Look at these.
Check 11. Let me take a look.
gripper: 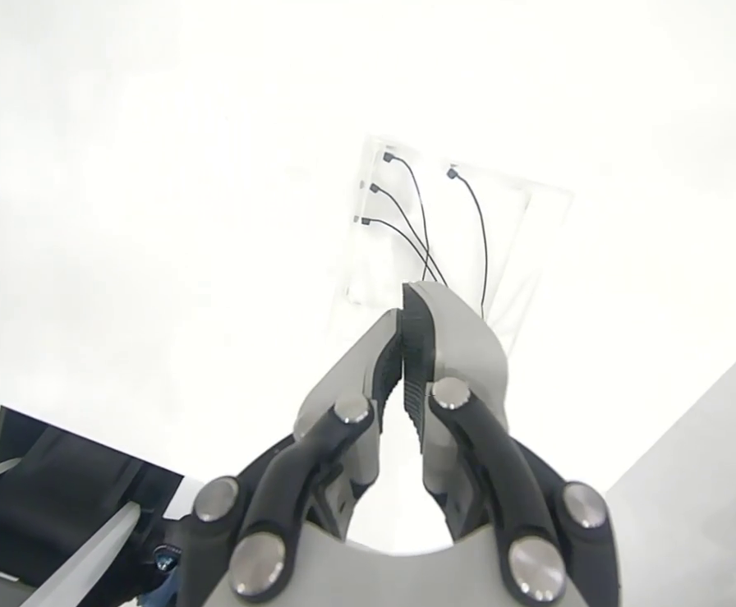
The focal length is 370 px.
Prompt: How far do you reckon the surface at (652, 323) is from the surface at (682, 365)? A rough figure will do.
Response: 4 centimeters

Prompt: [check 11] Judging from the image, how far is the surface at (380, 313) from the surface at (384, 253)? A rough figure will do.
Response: 4 centimeters

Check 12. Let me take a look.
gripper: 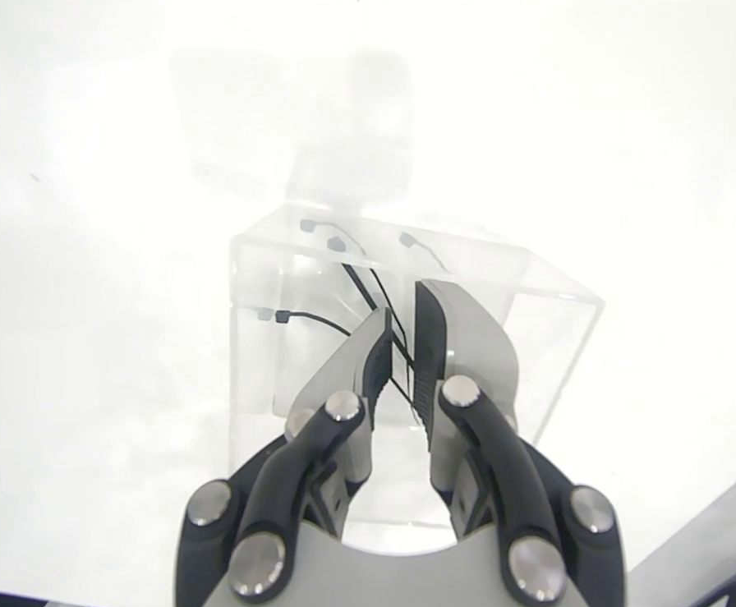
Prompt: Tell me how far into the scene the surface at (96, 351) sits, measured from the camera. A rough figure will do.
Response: 15 centimeters

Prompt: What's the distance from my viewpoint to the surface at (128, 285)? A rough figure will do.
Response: 14 centimeters

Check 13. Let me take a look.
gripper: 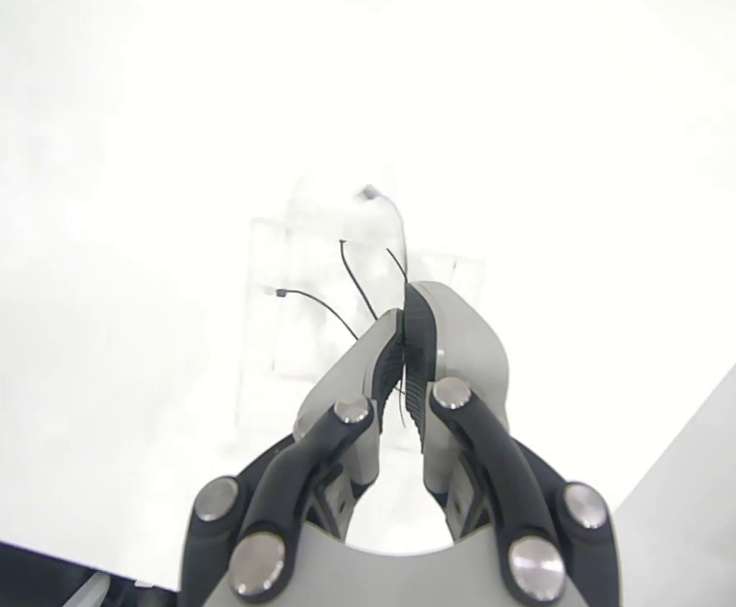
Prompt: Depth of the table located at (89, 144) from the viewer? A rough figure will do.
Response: 18 centimeters

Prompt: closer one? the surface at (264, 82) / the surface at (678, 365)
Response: the surface at (264, 82)

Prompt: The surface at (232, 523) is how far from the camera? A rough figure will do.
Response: 7 centimeters

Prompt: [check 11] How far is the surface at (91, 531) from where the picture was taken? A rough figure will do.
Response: 64 centimeters

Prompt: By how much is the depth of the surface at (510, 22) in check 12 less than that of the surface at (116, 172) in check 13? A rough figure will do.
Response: 8 centimeters

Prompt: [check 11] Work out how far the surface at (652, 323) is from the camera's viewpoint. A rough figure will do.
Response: 21 centimeters

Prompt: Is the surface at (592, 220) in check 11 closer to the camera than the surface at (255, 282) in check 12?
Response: no

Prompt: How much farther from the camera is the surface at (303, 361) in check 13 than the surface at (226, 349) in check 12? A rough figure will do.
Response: 5 centimeters

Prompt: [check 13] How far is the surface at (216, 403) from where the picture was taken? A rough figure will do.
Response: 21 centimeters

